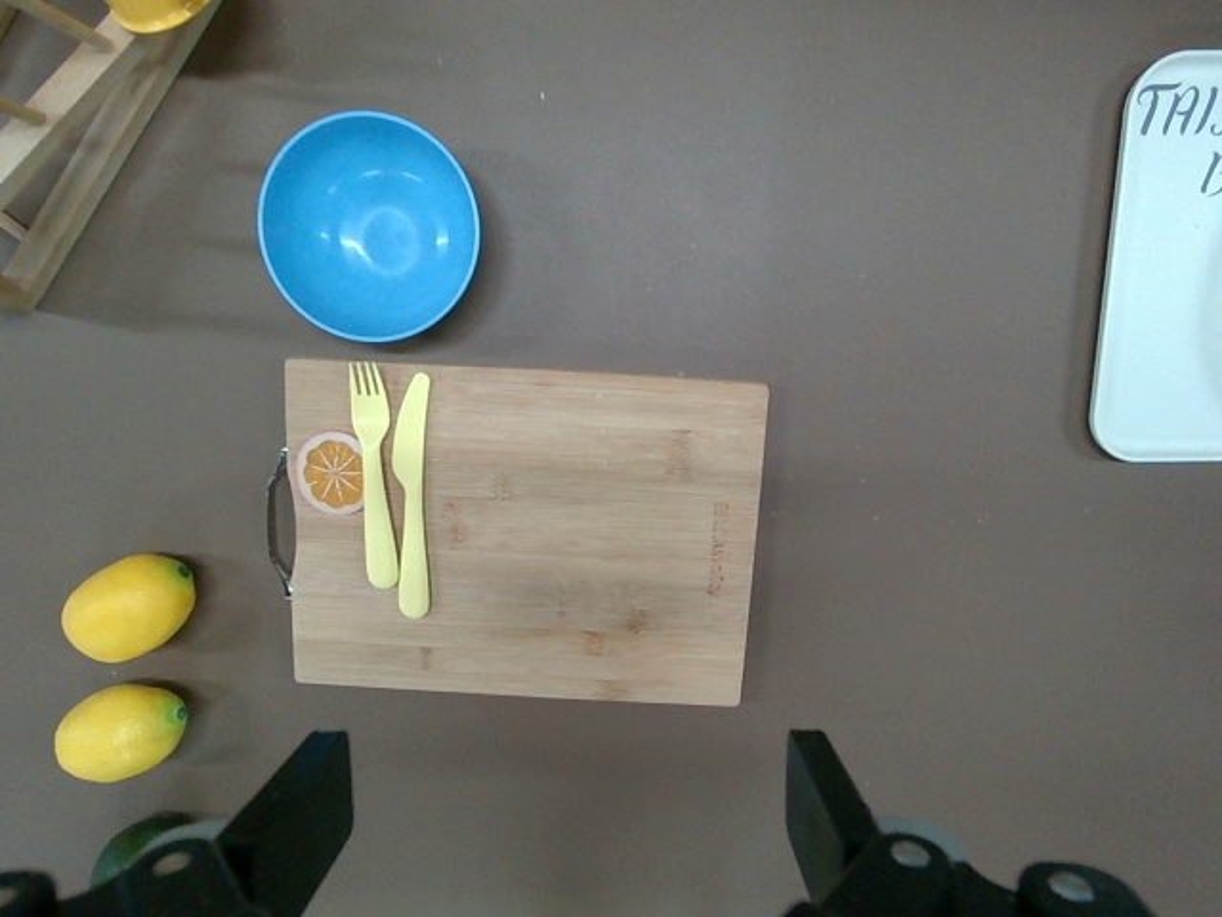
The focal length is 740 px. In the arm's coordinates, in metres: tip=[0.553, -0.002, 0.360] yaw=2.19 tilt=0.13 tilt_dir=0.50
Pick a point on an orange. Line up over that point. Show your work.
Orange: at (329, 476)
Where the gripper would land: (609, 448)
Gap right in the picture ≈ -0.193 m
Gap up in the picture ≈ -0.015 m
Picture right, in the arm's axes = (cos(yaw), sin(yaw)) = (cos(2.19), sin(2.19)) = (-0.580, 0.814)
Picture up, in the arm's axes = (-sin(yaw), cos(yaw)) = (-0.814, -0.580)
Move = gap right × picture right + gap up × picture up = -0.193 × (-0.580, 0.814) + (-0.015) × (-0.814, -0.580) = (0.124, -0.148) m
Target = tip + move = (0.553, -0.002) + (0.124, -0.148) = (0.677, -0.150) m
Length of the move = √(0.124² + (-0.148)²) = 0.193 m
Lined up before moving (within 0.02 m)? 0.193 ≥ 0.02, so no
